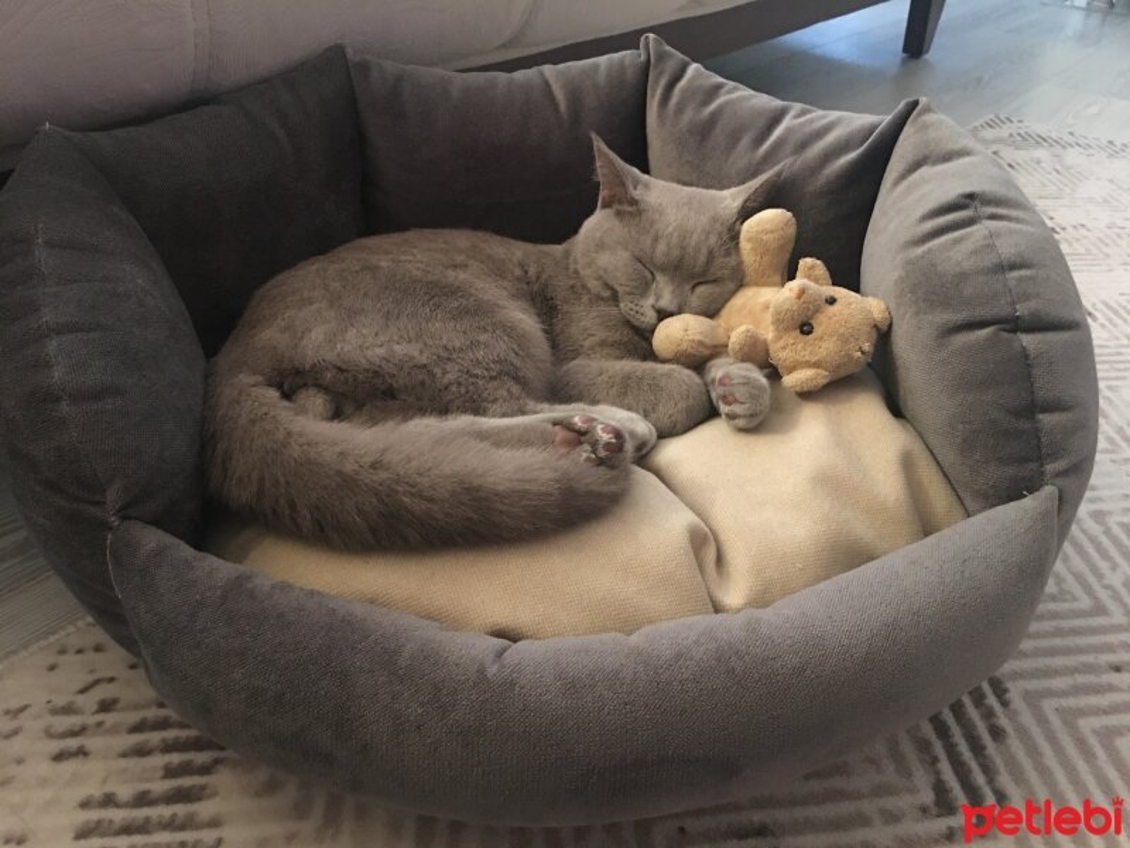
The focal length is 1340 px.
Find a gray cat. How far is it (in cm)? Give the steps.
Pixel: (476, 371)
Endpoints: (209, 464), (739, 281)
Apparent span = √((739 - 209)² + (464 - 281)²) = 561 px
Actual span ≈ 31.6 cm
Depth = focal length · actual span / apparent span = 1340 · 31.6 / 561 = 75.5 cm
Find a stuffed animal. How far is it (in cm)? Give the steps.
Pixel: (780, 317)
Endpoints: (661, 322), (890, 320)
Apparent span = √((890 - 661)² + (322 - 320)²) = 229 px
Actual span ≈ 13.5 cm
Depth = focal length · actual span / apparent span = 1340 · 13.5 / 229 = 79.0 cm
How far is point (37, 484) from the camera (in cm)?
64.7
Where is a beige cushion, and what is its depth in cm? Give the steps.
Pixel: (667, 530)
Endpoints: (215, 553), (938, 474)
Apparent span = √((938 - 215)² + (553 - 474)²) = 727 px
Actual span ≈ 38.1 cm
Depth = focal length · actual span / apparent span = 1340 · 38.1 / 727 = 70.2 cm
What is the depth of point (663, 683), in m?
0.60
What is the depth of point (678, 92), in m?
0.92
